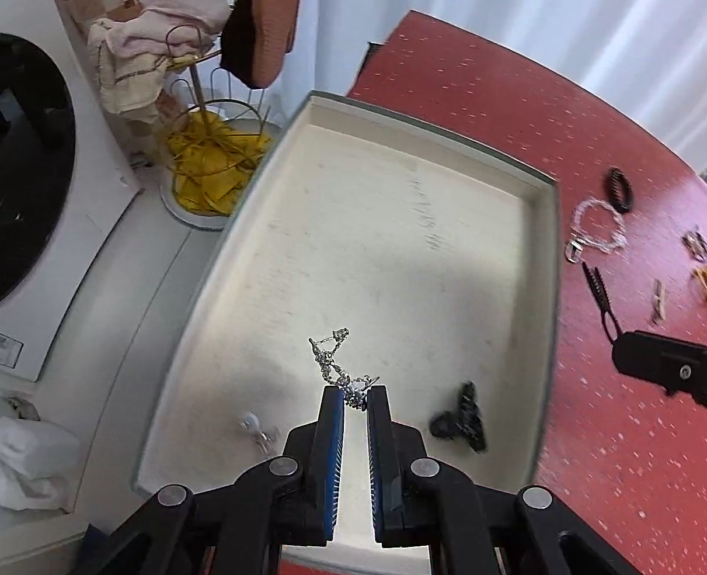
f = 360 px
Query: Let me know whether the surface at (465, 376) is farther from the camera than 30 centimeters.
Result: no
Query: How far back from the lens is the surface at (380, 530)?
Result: roughly 6.5 centimeters
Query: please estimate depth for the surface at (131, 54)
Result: roughly 36.7 centimeters
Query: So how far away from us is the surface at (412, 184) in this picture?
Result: roughly 26.2 centimeters
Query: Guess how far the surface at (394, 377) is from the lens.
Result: roughly 20.7 centimeters
